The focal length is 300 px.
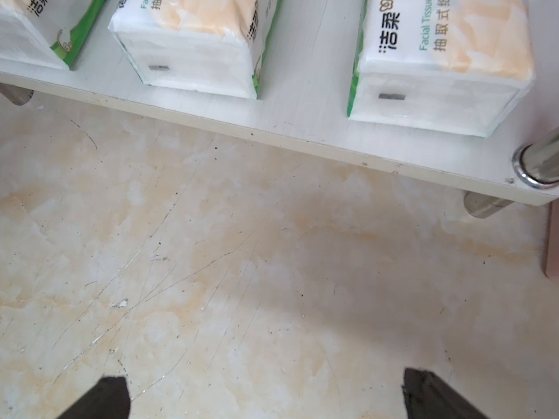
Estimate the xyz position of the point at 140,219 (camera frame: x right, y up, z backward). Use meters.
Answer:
(-0.128, -0.009, -0.272)

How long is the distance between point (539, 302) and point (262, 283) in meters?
0.214

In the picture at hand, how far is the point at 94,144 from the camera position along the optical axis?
0.300 metres

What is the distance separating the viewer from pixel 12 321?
24.4 centimetres

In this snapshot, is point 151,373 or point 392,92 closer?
point 392,92

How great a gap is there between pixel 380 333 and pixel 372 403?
0.153 ft

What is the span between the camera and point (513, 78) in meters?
0.165

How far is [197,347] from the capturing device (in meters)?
0.234

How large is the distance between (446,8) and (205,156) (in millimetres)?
207

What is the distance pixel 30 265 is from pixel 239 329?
7.87 inches

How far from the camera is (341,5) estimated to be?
10.04 inches

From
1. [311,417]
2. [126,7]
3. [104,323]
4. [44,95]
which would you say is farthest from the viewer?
[44,95]

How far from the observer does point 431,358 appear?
0.228 m

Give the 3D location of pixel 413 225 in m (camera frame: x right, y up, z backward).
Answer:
(0.113, -0.014, -0.263)

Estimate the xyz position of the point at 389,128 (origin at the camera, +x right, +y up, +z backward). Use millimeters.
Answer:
(76, 52, -217)

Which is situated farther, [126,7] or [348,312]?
[348,312]

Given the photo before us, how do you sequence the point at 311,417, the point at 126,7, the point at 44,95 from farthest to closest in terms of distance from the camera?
the point at 44,95, the point at 311,417, the point at 126,7

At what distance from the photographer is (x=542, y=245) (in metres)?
0.254

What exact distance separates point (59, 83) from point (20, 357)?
0.213 m

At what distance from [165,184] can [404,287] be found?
8.92 inches

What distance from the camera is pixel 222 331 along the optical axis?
0.238 m

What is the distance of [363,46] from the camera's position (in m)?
0.176

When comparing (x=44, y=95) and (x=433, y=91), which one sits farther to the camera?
(x=44, y=95)
